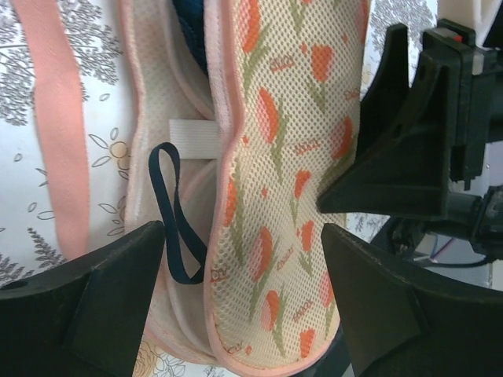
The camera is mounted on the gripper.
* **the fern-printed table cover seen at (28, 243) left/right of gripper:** left
